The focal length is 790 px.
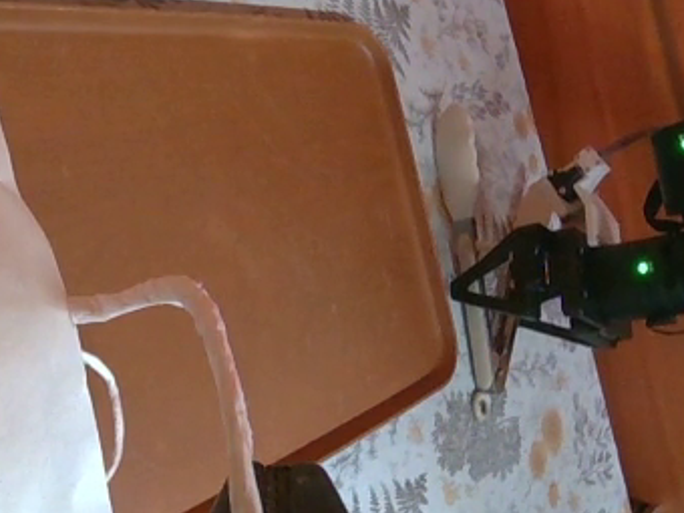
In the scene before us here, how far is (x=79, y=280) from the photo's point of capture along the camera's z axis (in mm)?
366

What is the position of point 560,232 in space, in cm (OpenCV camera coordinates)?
(15.5, -1.8, 58.0)

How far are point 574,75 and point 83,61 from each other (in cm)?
57.7

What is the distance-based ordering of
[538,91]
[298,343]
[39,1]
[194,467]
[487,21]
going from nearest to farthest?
[39,1] → [194,467] → [298,343] → [487,21] → [538,91]

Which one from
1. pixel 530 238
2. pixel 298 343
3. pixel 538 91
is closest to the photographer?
pixel 298 343

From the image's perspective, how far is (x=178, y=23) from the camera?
439 mm

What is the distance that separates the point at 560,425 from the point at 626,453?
0.183 metres

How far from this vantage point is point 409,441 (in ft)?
1.822

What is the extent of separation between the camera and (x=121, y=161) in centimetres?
39.5

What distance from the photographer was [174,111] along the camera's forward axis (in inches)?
16.83

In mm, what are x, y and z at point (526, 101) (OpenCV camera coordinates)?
(181, -154, 796)

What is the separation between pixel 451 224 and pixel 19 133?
1.243 ft

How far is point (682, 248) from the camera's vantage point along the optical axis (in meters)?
0.536

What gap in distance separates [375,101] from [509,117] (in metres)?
0.225

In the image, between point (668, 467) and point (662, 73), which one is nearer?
point (662, 73)

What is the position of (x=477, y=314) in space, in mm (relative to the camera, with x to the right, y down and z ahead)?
(106, 46, 638)

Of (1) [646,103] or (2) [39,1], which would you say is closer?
(2) [39,1]

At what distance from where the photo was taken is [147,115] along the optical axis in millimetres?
413

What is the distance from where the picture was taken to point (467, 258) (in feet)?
2.136

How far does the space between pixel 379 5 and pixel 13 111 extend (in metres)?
0.346

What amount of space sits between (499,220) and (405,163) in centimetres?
15.2

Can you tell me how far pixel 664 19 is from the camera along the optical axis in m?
0.765

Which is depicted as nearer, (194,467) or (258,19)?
(194,467)
